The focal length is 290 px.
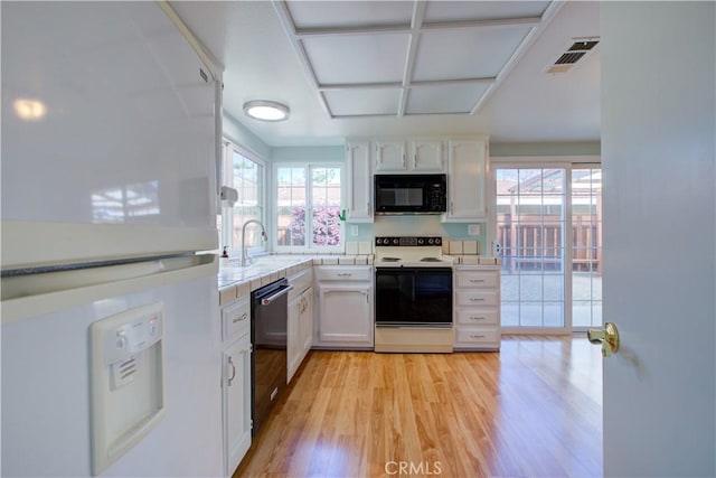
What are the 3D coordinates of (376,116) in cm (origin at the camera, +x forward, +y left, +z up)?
(256, -16, 106)

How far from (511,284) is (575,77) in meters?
2.18

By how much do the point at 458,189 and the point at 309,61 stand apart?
2039 mm

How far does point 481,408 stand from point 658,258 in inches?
70.4

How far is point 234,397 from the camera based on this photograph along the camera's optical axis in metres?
1.34

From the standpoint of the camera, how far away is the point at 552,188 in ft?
11.1

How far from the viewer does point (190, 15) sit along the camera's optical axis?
1.37 meters

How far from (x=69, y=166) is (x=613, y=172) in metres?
0.97

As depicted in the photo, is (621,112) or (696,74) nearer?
(696,74)

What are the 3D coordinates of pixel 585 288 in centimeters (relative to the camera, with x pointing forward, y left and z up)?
(341, -263, -57)

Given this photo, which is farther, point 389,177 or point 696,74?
point 389,177

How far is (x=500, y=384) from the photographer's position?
2232 millimetres

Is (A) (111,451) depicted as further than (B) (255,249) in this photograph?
No

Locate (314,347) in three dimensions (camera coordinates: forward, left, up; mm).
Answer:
(2928, 428, -1078)

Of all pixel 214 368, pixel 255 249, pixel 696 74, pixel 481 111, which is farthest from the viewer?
pixel 255 249

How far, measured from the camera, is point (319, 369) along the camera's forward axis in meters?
2.50

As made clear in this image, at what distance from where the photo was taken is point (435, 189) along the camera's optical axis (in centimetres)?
311

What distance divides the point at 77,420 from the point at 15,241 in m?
0.25

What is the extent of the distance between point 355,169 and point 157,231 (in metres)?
2.78

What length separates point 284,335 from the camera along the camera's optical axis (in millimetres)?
2010

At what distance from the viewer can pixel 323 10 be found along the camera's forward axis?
1328mm

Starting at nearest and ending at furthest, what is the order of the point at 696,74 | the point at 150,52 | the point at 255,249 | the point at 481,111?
the point at 696,74
the point at 150,52
the point at 481,111
the point at 255,249

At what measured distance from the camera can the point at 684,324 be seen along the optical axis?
0.46m
